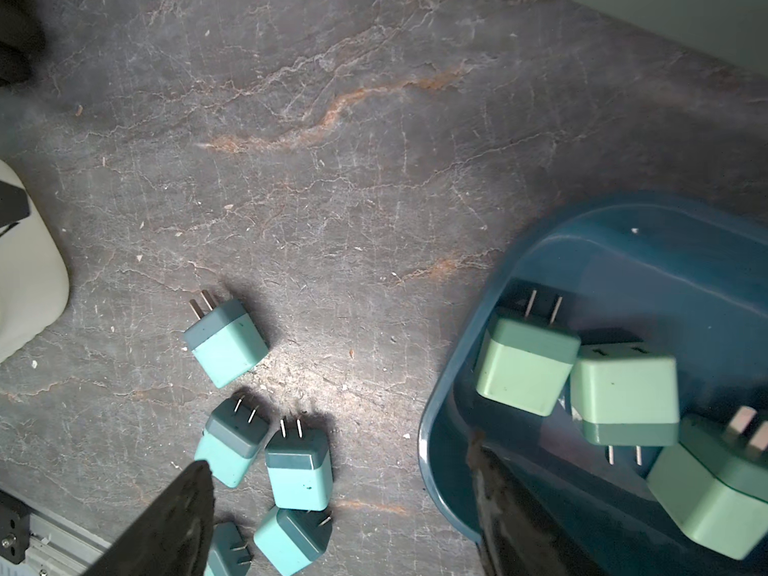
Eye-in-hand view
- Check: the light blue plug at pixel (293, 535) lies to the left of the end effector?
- Yes
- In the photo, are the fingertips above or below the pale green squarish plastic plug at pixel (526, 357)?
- Below
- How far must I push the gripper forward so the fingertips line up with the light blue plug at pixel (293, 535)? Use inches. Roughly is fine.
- 3 inches
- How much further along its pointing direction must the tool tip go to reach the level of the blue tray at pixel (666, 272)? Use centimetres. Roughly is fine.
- 11 centimetres
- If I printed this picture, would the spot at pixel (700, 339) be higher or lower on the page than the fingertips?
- Higher
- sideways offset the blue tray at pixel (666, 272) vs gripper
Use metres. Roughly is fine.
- Right by 0.18 metres
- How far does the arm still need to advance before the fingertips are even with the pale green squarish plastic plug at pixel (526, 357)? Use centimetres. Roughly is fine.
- 9 centimetres
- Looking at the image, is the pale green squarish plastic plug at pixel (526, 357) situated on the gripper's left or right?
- Right
